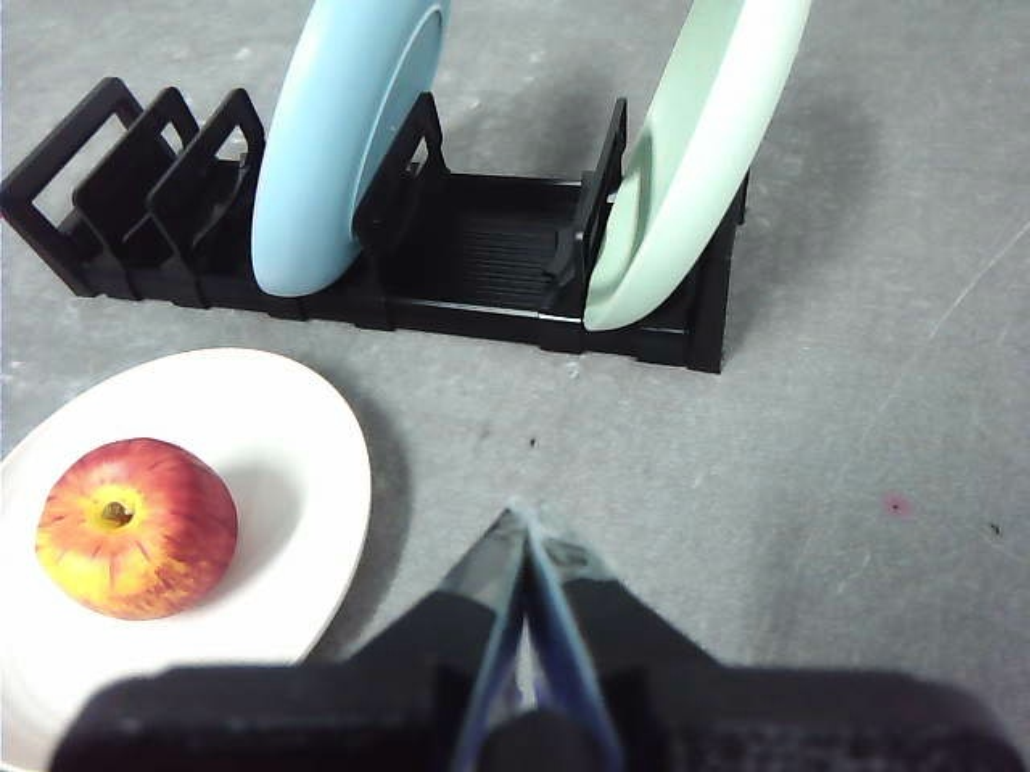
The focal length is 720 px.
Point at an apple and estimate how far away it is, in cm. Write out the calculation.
Position in the image: (137, 523)
Endpoints: (73, 465), (203, 594)
Size in pixels = √((203 - 73)² + (594 - 465)²) = 183 px
Physical size ≈ 7.2 cm
Depth = focal length × physical size / size in pixels = 720 × 7.2 / 183 = 28.3 cm
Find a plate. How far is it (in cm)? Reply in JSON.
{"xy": [280, 435], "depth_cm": 36.5}
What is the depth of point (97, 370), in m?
0.43
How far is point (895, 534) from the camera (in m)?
0.30
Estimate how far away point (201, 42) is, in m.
0.65
